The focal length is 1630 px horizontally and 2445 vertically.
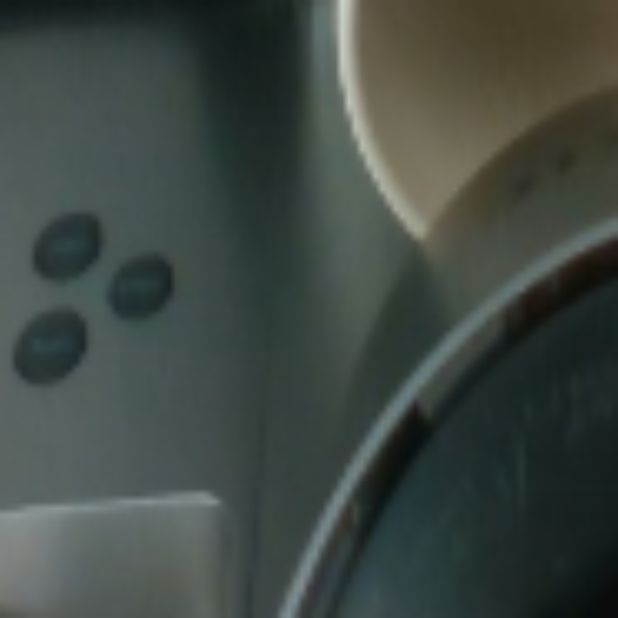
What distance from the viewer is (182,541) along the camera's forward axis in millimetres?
337

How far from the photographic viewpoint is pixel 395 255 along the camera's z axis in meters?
0.358

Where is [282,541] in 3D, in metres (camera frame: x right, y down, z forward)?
(-0.005, 0.030, 0.323)

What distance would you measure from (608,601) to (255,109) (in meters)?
0.247

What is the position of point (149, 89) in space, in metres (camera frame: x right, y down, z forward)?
(-0.040, -0.036, 0.403)

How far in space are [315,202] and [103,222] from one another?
0.165 feet

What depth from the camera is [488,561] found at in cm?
15.6

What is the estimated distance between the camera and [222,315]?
1.171ft

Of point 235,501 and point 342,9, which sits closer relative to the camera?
point 342,9

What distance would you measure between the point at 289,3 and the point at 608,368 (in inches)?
10.58

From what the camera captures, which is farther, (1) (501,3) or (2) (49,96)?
(2) (49,96)

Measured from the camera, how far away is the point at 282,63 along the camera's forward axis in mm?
401

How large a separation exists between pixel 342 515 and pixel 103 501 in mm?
185

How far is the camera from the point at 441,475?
6.14 inches

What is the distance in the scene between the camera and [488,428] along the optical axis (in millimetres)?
155

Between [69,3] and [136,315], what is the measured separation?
0.090m

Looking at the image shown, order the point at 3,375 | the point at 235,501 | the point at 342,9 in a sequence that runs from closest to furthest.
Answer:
the point at 342,9 < the point at 235,501 < the point at 3,375

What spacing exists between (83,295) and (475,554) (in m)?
0.222

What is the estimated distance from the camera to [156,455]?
0.339m

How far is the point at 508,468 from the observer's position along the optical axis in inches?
6.10

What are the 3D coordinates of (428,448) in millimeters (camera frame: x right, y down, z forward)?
(11, 9, 156)

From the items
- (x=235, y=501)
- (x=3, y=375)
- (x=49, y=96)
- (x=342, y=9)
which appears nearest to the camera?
(x=342, y=9)

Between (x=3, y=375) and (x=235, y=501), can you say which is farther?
(x=3, y=375)
